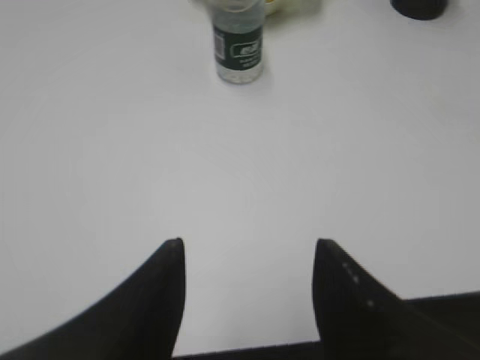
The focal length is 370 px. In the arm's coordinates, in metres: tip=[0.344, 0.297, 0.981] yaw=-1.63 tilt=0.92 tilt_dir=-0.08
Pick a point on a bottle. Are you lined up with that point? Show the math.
Bottle: at (238, 45)
Where the gripper would land, going straight down: (236, 348)
Error right in the image ≈ -0.002 m
Error up in the image ≈ 0.292 m
Image right, in the arm's axes = (cos(yaw), sin(yaw)) = (cos(-1.63), sin(-1.63)) = (-0.059, -0.998)
Image up, in the arm's axes = (-sin(yaw), cos(yaw)) = (0.998, -0.059)
Move = error right × image right + error up × image up = -0.002 × (-0.059, -0.998) + 0.292 × (0.998, -0.059) = (0.292, -0.015) m
Target = tip + move = (0.344, 0.297) + (0.292, -0.015) = (0.636, 0.282) m
Length of the move = √(0.292² + (-0.015)²) = 0.292 m
Lined up (within 0.02 m)? 0.292 ≥ 0.02, so no
